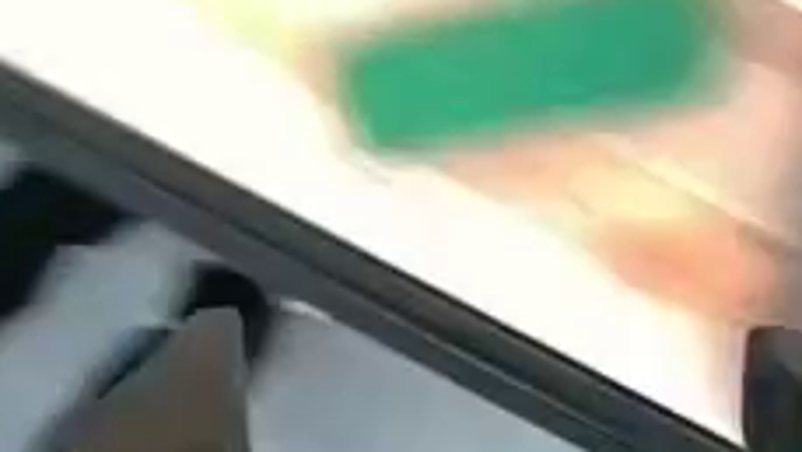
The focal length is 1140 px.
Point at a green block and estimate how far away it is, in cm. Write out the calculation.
Location: (593, 54)
Edge pixels: (353, 116), (718, 18)
Span in the image = sqrt((718 - 353)^2 + (116 - 18)^2) = 378 px
Actual span: about 7.6 cm
Depth = focal length * actual span / span in the image = 1140 * 7.6 / 378 = 22.9 cm
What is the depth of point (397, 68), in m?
0.23
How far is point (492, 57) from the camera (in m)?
0.23
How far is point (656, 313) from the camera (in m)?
0.25
